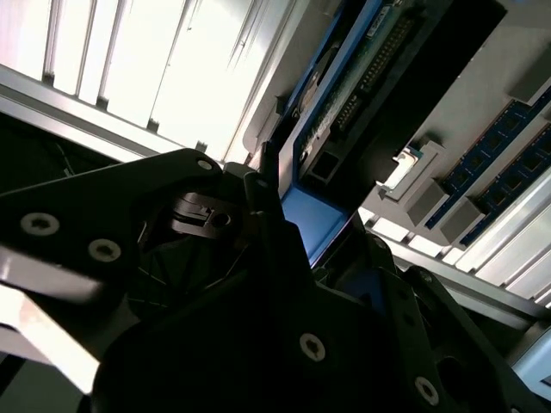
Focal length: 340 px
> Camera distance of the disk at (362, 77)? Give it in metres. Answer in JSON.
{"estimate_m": 0.098}
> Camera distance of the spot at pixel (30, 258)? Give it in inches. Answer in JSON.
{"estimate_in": 2.4}
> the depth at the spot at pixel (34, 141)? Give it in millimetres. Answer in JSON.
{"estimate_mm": 1153}
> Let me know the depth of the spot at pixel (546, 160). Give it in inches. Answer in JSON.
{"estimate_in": 9.3}
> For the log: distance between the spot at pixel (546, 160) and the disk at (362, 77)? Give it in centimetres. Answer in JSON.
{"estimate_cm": 21.5}
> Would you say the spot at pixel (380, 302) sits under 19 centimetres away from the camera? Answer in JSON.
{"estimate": true}
